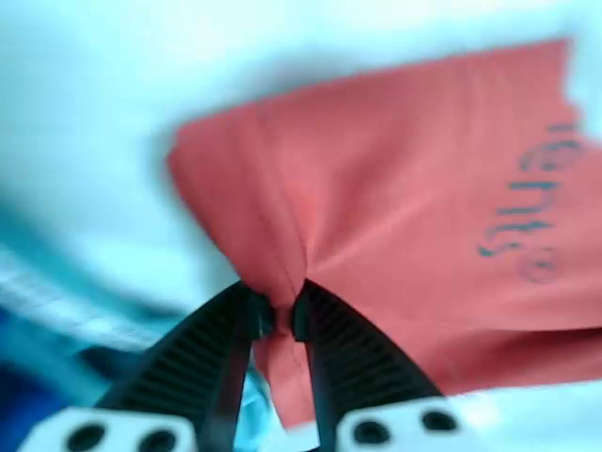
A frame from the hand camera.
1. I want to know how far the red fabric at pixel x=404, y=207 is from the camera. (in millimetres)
121 mm
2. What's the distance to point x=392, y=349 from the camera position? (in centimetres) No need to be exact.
10 cm
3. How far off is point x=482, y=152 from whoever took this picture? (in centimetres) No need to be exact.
11 cm
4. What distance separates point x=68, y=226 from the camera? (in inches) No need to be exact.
4 in
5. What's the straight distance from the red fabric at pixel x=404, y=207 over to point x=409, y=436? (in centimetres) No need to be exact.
6 cm
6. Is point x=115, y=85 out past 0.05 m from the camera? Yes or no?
yes
